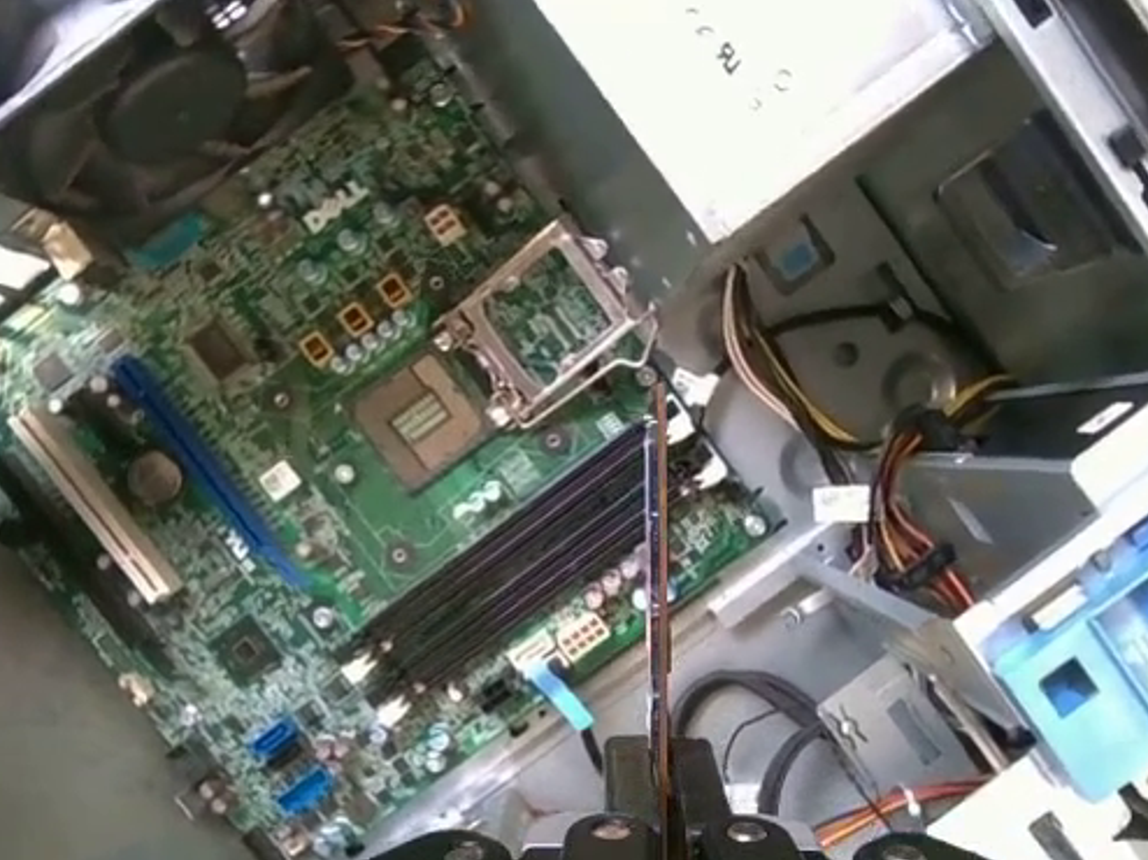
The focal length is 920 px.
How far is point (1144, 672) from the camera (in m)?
0.215
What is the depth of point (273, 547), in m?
0.354
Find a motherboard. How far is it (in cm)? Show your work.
Pixel: (310, 461)
Endpoints: (95, 646), (611, 277)
Size in the image = √((611 - 95)² + (646 - 277)²) = 634 px
Actual size ≈ 24.6 cm
Depth = focal length × actual size / size in the image = 920 × 24.6 / 634 = 35.7 cm
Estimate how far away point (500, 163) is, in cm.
34.7
